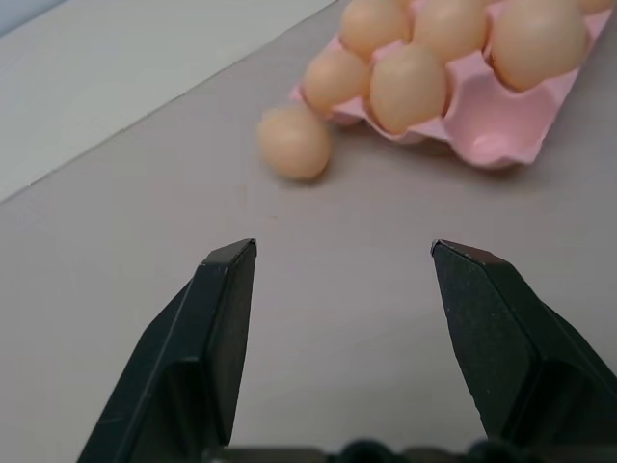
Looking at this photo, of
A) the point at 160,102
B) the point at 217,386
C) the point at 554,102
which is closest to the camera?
the point at 217,386

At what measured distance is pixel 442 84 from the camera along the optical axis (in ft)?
0.59

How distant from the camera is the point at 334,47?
0.23 metres

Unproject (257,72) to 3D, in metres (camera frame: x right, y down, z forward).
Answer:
(-0.038, -0.122, 0.285)

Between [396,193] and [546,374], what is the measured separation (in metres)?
0.14

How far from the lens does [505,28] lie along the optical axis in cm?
17.6

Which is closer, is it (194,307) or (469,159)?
(194,307)

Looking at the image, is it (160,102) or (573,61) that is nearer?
(573,61)

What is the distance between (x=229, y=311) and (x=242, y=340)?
13 mm

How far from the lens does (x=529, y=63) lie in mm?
171

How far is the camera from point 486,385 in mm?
74

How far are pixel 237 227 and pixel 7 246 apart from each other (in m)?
0.17

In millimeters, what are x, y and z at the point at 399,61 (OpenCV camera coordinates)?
(43, -83, 180)

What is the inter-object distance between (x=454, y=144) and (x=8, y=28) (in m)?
0.60

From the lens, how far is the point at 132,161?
0.871 ft

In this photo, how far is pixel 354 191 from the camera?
200 millimetres

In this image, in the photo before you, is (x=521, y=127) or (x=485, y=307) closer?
(x=485, y=307)

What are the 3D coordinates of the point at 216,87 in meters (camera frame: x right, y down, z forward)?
(-0.071, -0.112, 0.288)

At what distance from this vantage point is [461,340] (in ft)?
0.29

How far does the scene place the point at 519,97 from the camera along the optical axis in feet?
0.58

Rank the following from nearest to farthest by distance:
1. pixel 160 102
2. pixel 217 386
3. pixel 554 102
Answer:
pixel 217 386 < pixel 554 102 < pixel 160 102

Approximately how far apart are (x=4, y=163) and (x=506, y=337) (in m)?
0.38

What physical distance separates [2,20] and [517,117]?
62.2 cm
